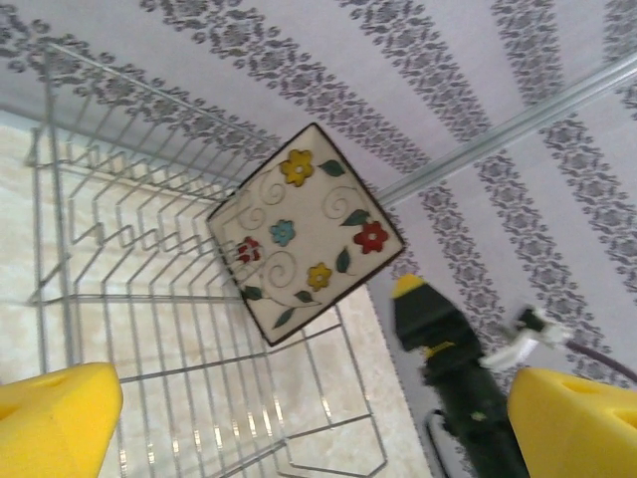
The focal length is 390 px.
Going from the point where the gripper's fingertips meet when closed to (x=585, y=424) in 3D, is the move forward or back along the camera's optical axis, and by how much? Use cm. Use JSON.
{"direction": "back", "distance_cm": 2.4}

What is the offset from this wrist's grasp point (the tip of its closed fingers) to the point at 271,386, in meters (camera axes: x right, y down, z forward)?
(-0.056, 0.161, 0.434)

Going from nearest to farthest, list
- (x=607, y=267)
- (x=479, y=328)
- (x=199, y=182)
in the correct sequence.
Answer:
(x=199, y=182) < (x=607, y=267) < (x=479, y=328)

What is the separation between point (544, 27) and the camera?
56.2cm

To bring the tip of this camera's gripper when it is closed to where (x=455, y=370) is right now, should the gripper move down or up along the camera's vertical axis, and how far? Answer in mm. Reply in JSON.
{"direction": "down", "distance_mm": 78}

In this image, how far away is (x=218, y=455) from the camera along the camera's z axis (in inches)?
16.64

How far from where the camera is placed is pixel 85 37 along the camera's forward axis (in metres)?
0.38

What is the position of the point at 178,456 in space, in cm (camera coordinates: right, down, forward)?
(-13.3, 21.4, 38.8)

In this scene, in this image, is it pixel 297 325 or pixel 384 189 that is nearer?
pixel 297 325

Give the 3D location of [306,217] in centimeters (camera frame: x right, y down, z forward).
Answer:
(-0.7, -3.2, 50.3)

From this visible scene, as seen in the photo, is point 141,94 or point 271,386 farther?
point 271,386

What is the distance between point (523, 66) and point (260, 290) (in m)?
0.55

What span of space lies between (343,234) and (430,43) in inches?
11.46

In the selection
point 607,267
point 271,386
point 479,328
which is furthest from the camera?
point 479,328

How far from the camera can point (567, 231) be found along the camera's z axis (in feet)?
2.40

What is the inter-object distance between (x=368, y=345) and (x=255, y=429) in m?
0.36

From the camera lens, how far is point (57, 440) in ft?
0.24

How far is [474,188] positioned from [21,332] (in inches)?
31.73

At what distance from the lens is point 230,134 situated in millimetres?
579

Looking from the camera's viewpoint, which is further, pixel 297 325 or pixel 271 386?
pixel 271 386

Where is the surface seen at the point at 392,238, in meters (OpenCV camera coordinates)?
(0.090, -0.004, 0.436)

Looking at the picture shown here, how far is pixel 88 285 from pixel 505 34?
2.047ft

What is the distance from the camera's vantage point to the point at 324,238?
487 mm

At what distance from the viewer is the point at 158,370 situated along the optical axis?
41.1 centimetres

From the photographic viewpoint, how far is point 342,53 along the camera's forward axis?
497mm

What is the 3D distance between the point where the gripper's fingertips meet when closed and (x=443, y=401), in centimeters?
30.2

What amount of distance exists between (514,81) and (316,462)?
26.94 inches
